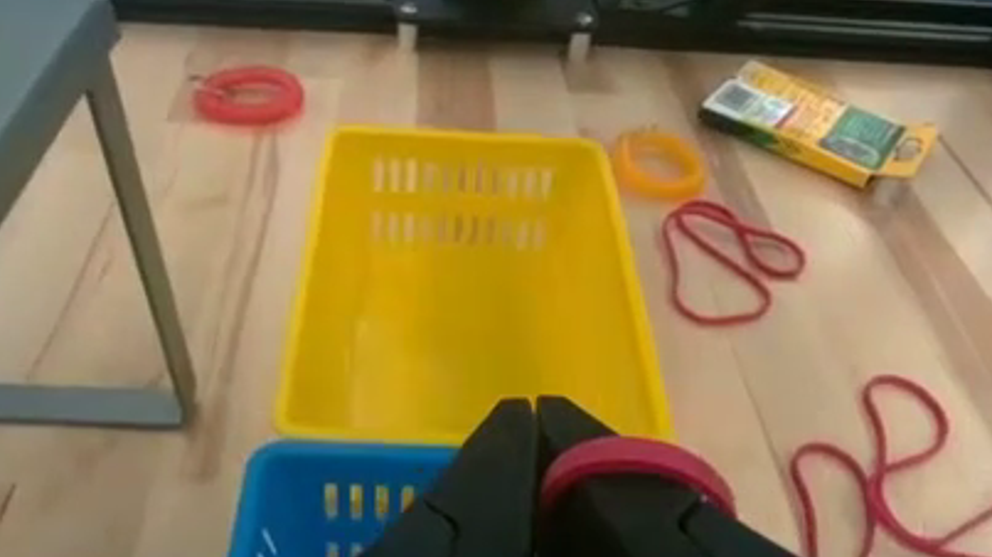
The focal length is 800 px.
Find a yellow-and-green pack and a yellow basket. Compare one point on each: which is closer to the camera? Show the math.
Yellow-and-green pack: at (771, 109), depth ≈ 45.0 cm
Yellow basket: at (471, 301), depth ≈ 34.0 cm
Comparison: 34.0 < 45.0
Answer: yellow basket
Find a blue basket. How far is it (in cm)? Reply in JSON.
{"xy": [328, 491], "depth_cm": 22.0}
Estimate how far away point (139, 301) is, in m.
0.33
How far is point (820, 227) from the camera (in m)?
0.40
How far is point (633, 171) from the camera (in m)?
0.41
